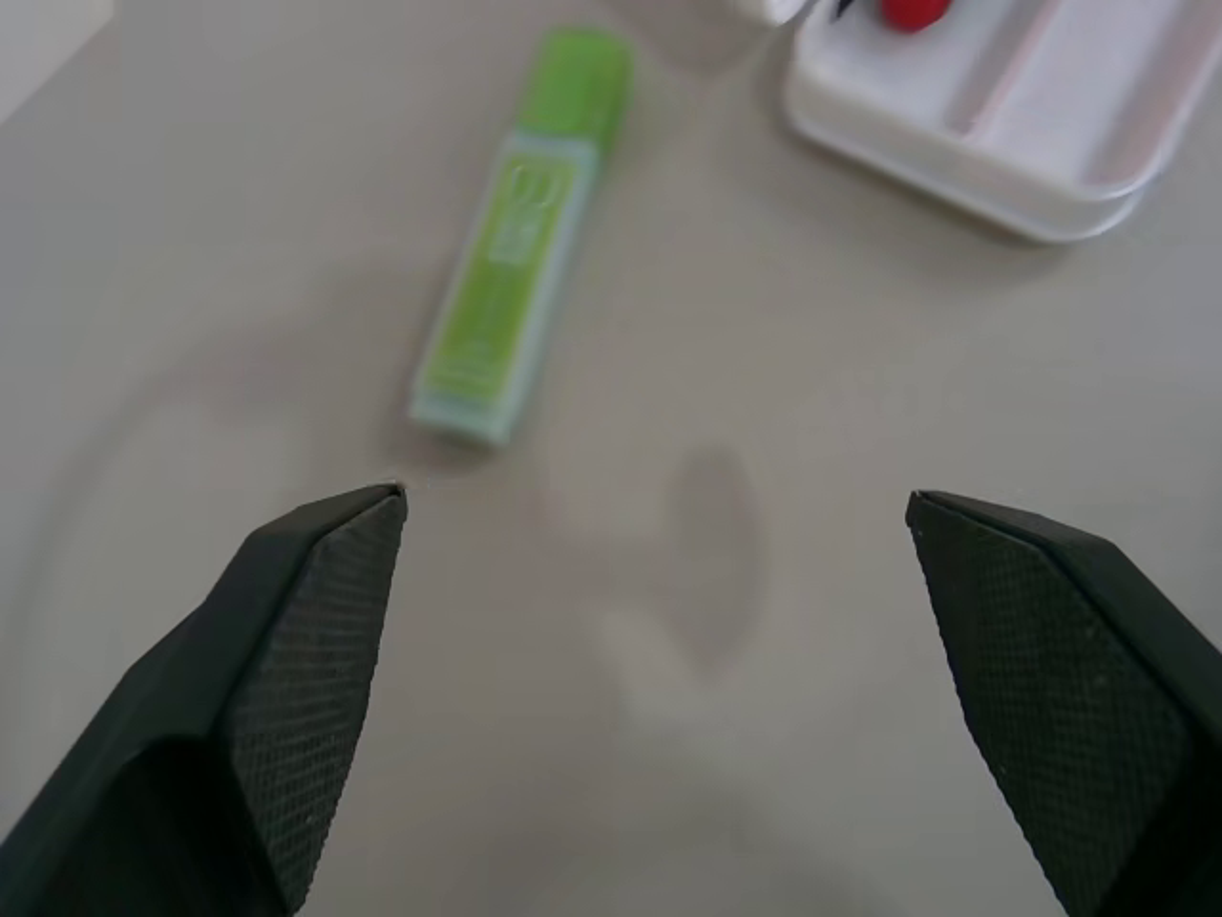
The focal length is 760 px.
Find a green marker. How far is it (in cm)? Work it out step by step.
Position in the image: (485, 348)
Edges: (482, 217), (571, 250)
Span in the image = sqrt((571 - 482)^2 + (250 - 217)^2) = 95 px
Physical span: about 2.5 cm
Distance from the camera = focal length * physical span / span in the image = 760 * 2.5 / 95 = 20.0 cm
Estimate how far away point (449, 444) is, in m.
0.183
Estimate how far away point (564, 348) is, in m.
0.186
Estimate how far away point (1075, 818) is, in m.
0.068
